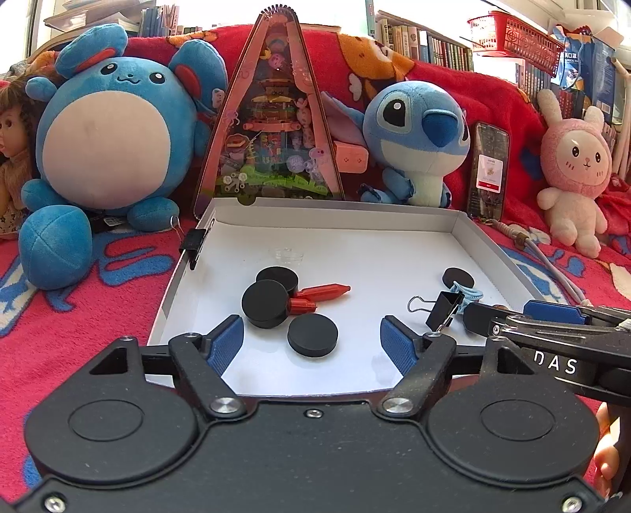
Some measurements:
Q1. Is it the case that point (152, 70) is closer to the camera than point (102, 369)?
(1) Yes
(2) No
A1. 2

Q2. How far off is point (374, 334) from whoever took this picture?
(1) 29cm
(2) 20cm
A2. 2

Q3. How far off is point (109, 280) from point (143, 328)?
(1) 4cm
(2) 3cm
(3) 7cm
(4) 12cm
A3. 3

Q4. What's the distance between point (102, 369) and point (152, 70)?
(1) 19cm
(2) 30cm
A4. 2

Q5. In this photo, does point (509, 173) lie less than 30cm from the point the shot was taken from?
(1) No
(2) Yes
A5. 1

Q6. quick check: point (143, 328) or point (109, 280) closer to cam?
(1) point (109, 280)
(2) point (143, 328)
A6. 2

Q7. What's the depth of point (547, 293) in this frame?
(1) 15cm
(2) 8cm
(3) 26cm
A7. 3

